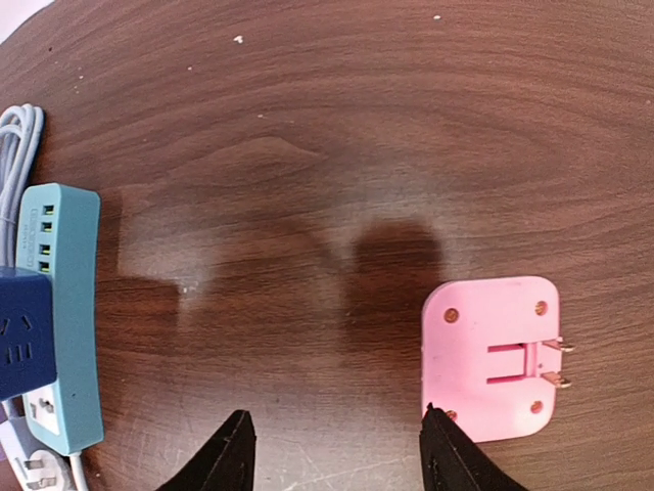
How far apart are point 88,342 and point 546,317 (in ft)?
0.754

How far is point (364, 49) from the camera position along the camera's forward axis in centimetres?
15.1

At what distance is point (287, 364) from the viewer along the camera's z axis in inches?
5.73

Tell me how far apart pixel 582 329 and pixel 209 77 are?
22.3 centimetres

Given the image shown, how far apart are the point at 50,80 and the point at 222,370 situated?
0.272 metres

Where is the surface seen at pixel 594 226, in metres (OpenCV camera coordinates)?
(0.118, -0.007, 0.125)

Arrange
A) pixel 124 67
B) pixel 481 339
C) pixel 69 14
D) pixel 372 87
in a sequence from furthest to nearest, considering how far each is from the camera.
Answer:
1. pixel 69 14
2. pixel 124 67
3. pixel 372 87
4. pixel 481 339

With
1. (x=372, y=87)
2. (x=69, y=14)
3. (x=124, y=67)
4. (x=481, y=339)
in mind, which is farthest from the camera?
(x=69, y=14)

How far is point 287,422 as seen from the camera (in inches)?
5.65

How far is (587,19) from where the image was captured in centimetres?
13.0

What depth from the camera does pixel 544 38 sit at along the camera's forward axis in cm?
13.4

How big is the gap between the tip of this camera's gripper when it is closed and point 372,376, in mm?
49

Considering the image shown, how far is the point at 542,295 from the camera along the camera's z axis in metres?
0.113

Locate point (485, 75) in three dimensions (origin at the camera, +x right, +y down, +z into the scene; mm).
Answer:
(72, -79, 139)

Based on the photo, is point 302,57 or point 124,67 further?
point 124,67

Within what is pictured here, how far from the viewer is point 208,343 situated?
6.03 inches

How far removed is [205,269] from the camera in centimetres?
15.6

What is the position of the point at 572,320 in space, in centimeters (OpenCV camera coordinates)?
(10.5, 3.4, 12.4)

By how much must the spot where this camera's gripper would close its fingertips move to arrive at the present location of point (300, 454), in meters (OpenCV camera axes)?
(-0.016, 0.044, 0.049)

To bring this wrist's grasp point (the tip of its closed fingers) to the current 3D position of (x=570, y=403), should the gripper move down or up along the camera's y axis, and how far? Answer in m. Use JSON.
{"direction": "down", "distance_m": 0.018}

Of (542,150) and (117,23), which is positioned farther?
(117,23)

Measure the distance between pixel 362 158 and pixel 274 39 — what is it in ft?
0.276

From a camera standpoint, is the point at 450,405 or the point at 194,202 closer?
the point at 450,405

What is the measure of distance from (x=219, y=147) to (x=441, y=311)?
0.126m

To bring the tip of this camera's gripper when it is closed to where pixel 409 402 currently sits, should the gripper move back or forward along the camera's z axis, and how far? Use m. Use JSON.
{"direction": "forward", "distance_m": 0.043}

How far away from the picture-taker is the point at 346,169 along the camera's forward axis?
5.80 inches

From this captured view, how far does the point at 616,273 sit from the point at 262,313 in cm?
16.4
